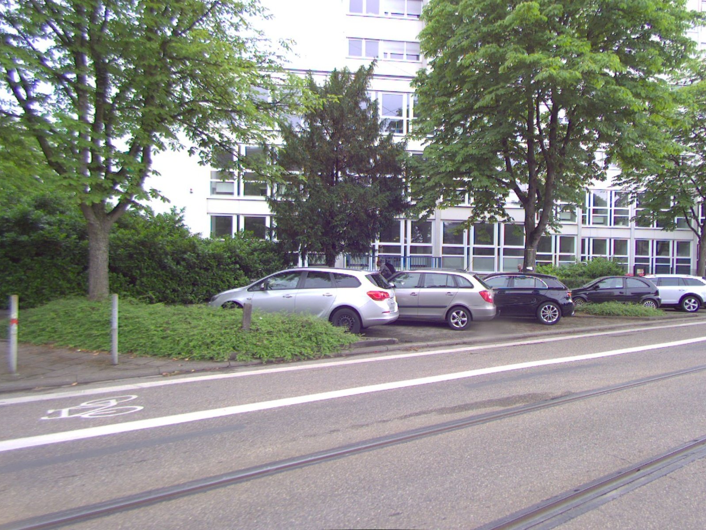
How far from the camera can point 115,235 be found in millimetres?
12833

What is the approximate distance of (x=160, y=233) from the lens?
45.3 ft

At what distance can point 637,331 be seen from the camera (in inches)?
411

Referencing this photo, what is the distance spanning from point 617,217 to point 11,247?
38.3 meters

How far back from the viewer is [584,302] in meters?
15.0

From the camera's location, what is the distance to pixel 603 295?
1630cm

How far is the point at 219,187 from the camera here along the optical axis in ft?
80.0

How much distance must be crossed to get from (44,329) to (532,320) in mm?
11452

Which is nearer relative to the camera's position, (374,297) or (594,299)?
(374,297)

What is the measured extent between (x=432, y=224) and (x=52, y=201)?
687 inches

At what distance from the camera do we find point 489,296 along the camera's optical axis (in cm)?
1096

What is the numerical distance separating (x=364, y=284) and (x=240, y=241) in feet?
24.8

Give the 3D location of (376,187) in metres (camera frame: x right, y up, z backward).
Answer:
(0.83, 2.61, -15.25)

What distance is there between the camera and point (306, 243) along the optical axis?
1514 cm

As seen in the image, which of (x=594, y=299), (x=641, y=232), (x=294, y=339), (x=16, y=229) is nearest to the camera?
(x=294, y=339)

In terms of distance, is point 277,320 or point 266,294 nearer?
point 277,320

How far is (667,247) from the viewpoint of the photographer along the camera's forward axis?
34350 millimetres

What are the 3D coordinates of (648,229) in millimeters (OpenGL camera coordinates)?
(24147, 2753, -34175)

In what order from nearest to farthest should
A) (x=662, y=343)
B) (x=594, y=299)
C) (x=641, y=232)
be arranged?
(x=662, y=343) → (x=594, y=299) → (x=641, y=232)

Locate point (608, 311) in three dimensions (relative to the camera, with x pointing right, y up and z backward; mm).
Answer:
(8512, -1482, -13992)

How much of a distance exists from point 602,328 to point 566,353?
4.40m

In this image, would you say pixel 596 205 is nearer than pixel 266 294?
No

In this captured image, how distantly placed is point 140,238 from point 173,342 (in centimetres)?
671
